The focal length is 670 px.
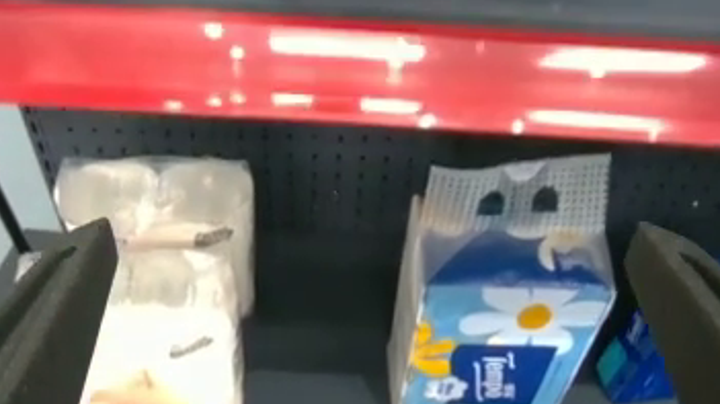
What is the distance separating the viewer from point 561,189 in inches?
18.74

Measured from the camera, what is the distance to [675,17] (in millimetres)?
280

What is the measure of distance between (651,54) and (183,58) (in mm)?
180

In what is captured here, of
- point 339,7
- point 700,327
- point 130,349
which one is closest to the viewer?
point 700,327

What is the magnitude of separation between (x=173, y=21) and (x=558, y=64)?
14.9 centimetres

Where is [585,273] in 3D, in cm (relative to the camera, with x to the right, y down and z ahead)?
(15.4, 5.0, 46.7)

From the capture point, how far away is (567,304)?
18.37 inches

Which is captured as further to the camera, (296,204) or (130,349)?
(296,204)

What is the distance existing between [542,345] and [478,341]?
0.048m

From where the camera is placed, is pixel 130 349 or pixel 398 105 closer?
pixel 398 105

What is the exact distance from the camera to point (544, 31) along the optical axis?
0.889ft

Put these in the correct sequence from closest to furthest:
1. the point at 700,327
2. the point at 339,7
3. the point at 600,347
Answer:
the point at 700,327
the point at 339,7
the point at 600,347

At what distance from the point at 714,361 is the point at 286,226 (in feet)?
2.147

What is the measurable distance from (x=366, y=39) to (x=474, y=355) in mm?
308

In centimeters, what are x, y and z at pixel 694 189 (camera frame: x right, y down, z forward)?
(34.7, -1.1, 72.3)

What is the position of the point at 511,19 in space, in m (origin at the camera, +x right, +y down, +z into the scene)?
(0.058, -0.070, 0.271)

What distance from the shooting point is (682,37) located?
10.82 inches

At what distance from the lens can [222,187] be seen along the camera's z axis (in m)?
0.568

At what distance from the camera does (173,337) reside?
1.550ft

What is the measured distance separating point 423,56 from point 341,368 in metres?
0.417

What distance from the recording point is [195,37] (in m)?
0.259

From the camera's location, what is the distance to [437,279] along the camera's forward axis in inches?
17.84

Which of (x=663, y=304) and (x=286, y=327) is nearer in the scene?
(x=663, y=304)
